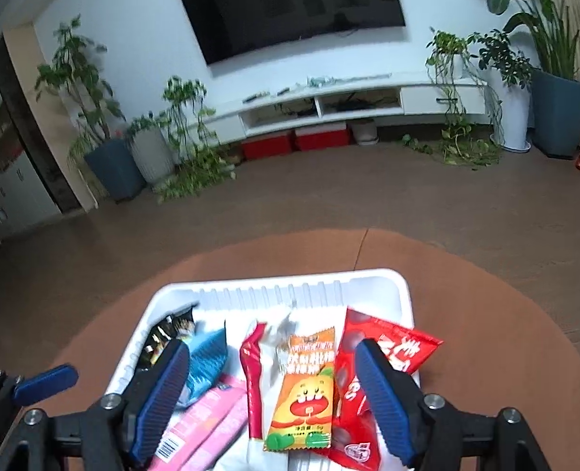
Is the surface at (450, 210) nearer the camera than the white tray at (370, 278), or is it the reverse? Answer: white tray at (370, 278)
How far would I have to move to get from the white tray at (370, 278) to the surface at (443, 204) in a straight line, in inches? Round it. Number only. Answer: 41
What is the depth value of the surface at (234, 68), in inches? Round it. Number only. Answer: 66
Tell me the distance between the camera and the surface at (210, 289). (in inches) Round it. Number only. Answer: 12
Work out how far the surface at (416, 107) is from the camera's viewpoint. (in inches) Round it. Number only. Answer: 55
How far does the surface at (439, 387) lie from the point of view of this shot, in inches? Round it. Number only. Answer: 7
